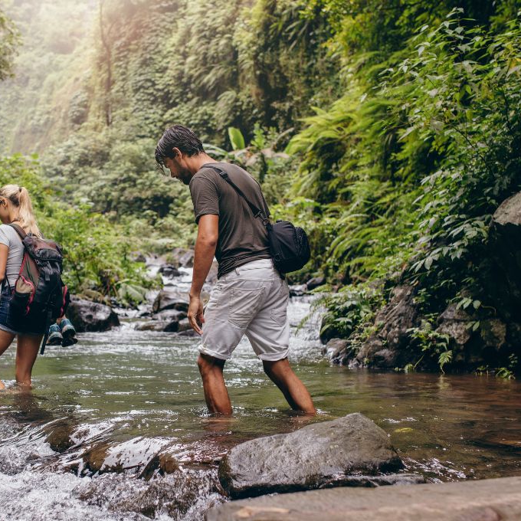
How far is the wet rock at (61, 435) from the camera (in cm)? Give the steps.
Edge pixels: (59, 421), (59, 452)
True span ≈ 19.7 cm
Span in the image = 452 − 421 = 31 px
Focal length ≈ 620 px
Depth = focal length × true span / span in the image = 620 × 19.7 / 31 = 394.0 cm
